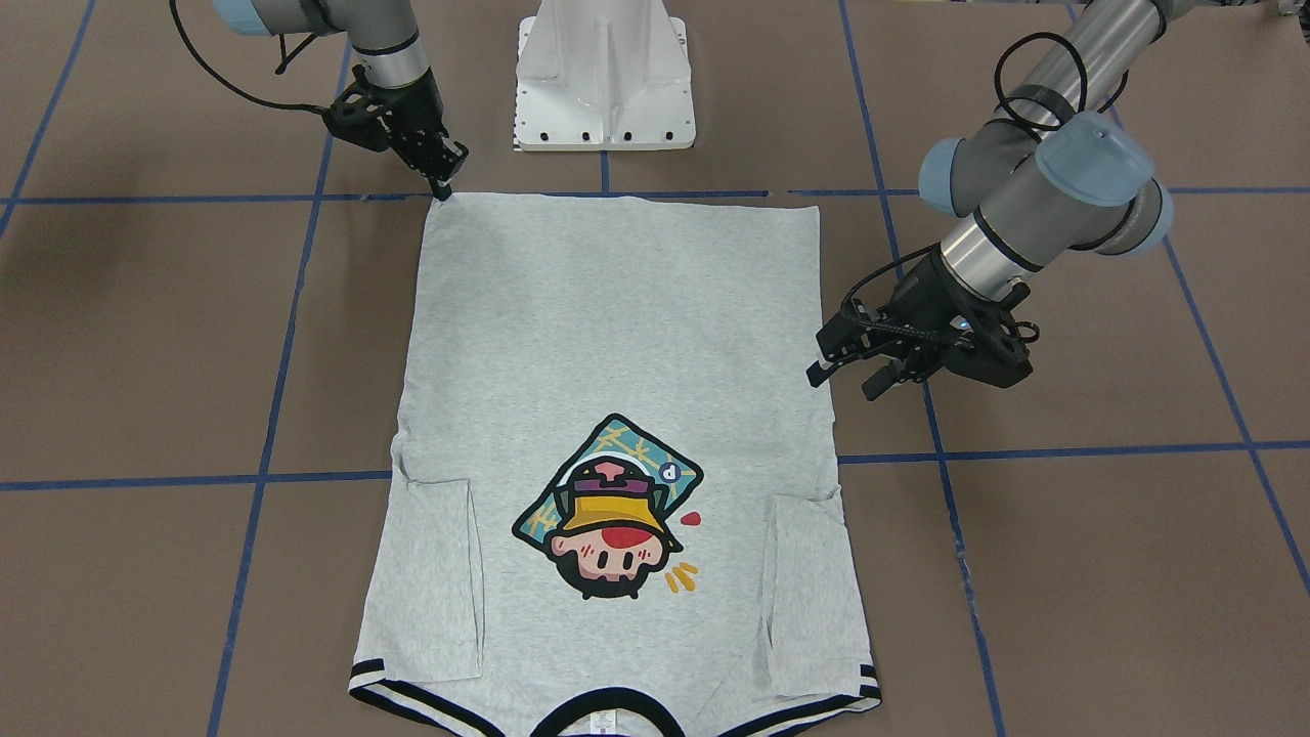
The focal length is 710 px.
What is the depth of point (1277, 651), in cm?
78.1
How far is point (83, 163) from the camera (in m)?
0.973
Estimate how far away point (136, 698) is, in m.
0.711
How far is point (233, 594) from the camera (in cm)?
75.5
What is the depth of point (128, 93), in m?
1.036
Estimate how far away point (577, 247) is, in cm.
95.8
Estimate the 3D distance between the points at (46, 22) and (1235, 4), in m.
1.916
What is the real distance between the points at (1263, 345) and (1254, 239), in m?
0.177
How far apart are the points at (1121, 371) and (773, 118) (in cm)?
59.6
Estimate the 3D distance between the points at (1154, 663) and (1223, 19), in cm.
110.3
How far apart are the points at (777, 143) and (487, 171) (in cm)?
42.8
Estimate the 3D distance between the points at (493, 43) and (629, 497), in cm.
76.6
